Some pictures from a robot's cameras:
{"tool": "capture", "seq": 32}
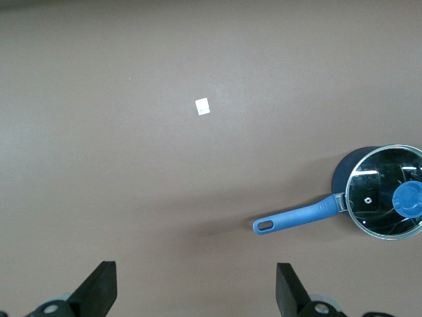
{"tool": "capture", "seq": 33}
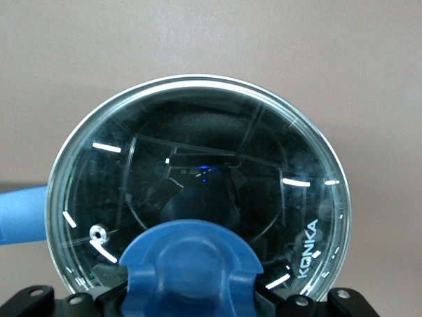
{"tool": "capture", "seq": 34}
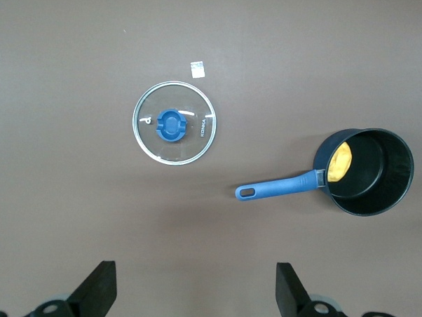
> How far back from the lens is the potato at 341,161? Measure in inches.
21.7
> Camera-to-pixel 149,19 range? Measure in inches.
21.1
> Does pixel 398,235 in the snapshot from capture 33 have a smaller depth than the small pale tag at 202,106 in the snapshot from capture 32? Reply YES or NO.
YES
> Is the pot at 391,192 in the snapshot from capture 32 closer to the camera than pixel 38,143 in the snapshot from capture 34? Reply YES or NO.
YES
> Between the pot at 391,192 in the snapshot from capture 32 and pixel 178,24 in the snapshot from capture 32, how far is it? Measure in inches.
20.0
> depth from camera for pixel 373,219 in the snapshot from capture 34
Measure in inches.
23.8
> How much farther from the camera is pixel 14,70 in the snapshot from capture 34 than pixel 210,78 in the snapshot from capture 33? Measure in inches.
15.9
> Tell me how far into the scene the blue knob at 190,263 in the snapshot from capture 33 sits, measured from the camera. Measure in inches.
4.9
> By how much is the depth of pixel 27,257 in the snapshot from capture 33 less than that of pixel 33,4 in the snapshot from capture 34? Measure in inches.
10.3
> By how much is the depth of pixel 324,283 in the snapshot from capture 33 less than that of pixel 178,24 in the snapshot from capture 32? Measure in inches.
15.3
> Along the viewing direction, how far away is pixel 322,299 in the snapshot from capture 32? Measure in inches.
22.5
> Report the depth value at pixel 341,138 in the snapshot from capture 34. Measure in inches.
20.3
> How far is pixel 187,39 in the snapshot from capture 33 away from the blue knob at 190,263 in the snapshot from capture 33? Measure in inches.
6.9
